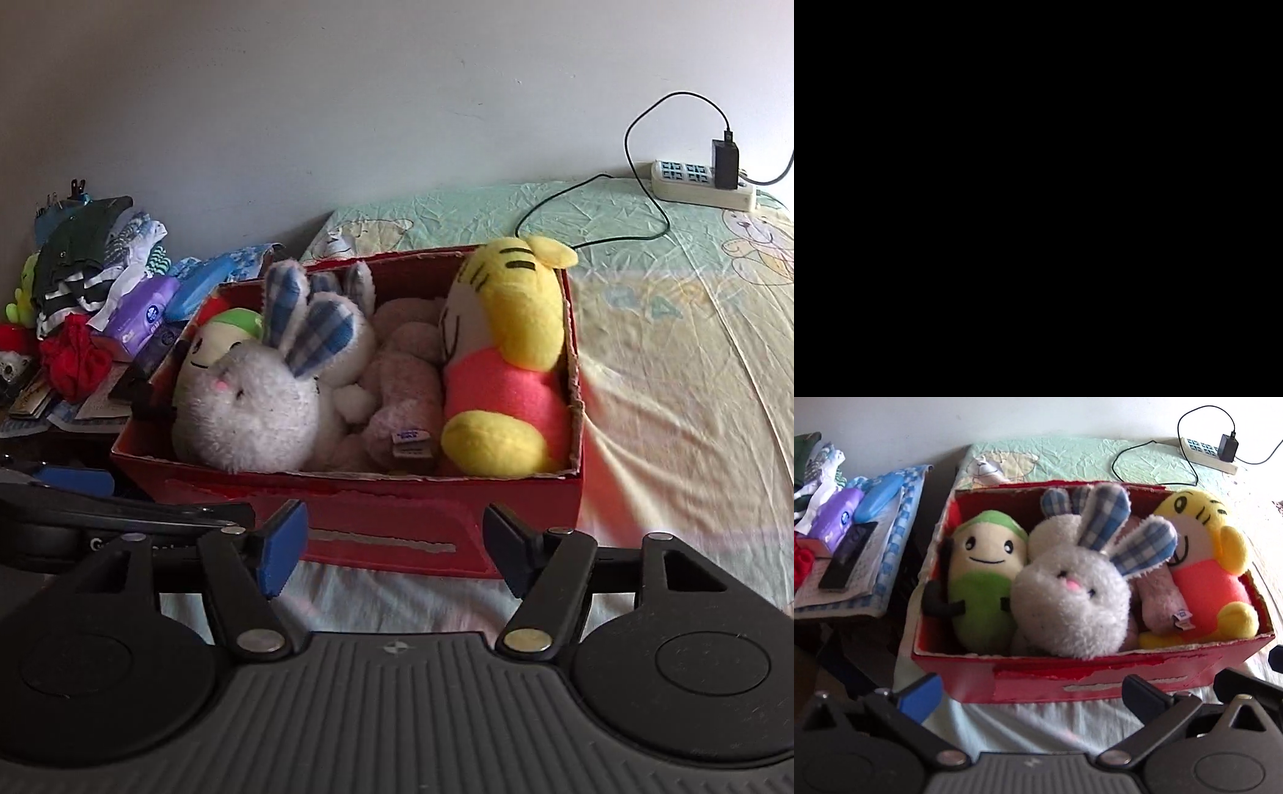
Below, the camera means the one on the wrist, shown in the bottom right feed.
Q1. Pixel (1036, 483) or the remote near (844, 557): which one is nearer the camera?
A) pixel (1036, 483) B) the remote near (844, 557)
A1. A) pixel (1036, 483)

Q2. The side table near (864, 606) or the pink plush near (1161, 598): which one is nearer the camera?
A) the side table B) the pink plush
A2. B) the pink plush

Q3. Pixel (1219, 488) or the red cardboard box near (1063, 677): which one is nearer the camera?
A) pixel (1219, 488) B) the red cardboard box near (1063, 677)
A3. B) the red cardboard box near (1063, 677)

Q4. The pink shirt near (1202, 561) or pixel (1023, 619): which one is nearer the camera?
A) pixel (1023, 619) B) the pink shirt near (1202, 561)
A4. A) pixel (1023, 619)

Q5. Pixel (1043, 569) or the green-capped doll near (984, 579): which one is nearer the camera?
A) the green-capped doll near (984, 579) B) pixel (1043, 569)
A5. B) pixel (1043, 569)

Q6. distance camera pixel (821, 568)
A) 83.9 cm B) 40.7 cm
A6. B) 40.7 cm

